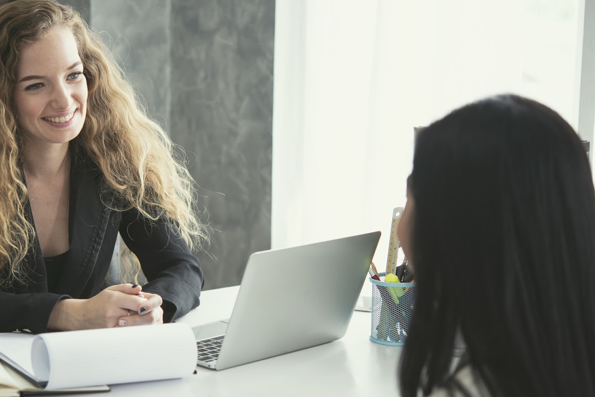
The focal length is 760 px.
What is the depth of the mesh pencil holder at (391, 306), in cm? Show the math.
Opposite edges: (391, 283), (391, 345)
Actual size ≈ 11.2 cm
Size in pixels = 345 - 283 = 62 px
Distance = focal length * actual size / size in pixels = 760 * 11.2 / 62 = 137.3 cm
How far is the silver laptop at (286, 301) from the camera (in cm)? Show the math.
Opposite edges: (198, 364), (380, 232)
Actual size ≈ 37.1 cm
Size in pixels = sqrt((380 - 198)^2 + (364 - 232)^2) = 225 px
Distance = focal length * actual size / size in pixels = 760 * 37.1 / 225 = 125.3 cm
